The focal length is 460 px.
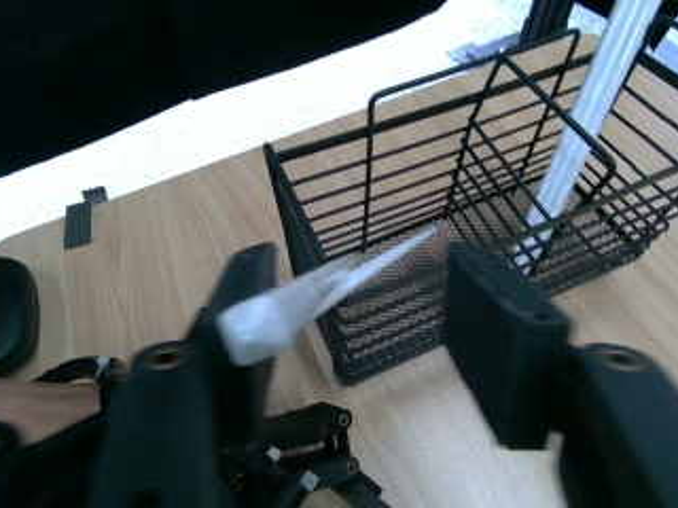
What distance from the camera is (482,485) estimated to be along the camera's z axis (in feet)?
0.80

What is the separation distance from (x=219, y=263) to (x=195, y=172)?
102mm

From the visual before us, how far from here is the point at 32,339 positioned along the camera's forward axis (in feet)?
0.97

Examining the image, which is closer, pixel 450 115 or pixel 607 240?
pixel 607 240

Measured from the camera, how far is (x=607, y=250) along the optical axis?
306mm

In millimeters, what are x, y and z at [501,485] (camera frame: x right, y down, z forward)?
(85, 122, 244)

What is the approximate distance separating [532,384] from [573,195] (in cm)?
30.6

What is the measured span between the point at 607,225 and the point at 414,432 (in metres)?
0.20

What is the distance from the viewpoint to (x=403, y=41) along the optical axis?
5.058ft

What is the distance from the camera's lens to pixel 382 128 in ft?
0.72

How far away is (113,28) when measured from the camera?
929mm

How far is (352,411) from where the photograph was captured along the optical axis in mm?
270

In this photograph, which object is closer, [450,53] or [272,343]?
[272,343]

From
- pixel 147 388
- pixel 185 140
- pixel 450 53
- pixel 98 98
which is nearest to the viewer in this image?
pixel 147 388

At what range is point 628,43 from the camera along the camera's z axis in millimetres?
231

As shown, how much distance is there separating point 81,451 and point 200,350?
0.070ft

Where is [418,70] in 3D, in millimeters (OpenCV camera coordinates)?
(249, -578, 1460)

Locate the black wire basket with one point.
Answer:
(507, 202)
